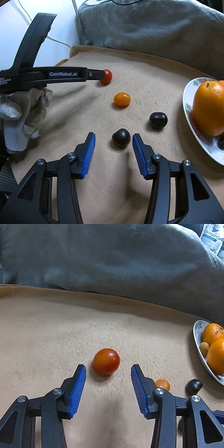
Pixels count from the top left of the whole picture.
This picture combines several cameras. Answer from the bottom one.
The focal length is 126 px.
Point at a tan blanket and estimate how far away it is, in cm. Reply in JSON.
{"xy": [29, 332], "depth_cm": 15.7}
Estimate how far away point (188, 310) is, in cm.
25.6
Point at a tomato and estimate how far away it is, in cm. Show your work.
Pixel: (106, 361)
Edge pixels: (95, 372), (116, 351)
Size in pixels = √((116 − 95)² + (372 − 351)²) = 30 px
Actual size ≈ 3.5 cm
Distance = focal length × actual size ÷ size in pixels = 126 × 3.5 ÷ 30 = 14.7 cm
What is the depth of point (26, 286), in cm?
18.3
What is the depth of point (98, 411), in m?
0.119
